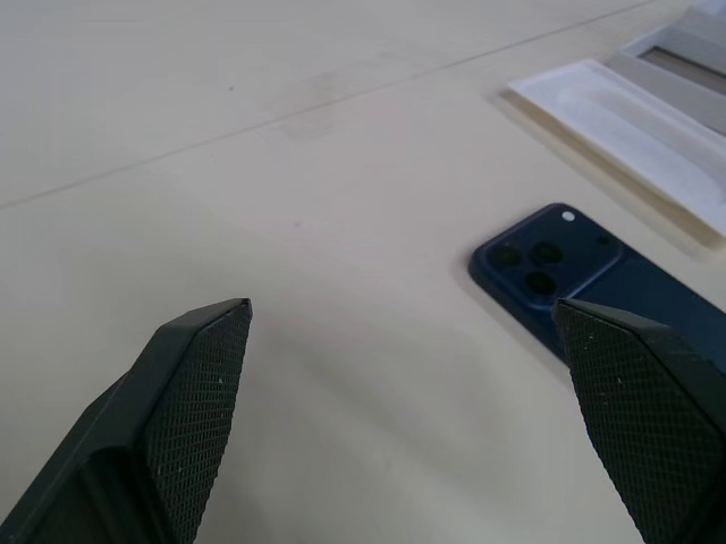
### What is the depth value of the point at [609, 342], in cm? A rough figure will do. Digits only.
8

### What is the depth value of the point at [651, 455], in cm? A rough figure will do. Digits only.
7

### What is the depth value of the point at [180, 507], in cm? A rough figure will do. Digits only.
6

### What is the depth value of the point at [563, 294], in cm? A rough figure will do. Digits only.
19

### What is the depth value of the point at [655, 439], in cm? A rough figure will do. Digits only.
7

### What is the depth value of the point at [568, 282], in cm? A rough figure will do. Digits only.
20

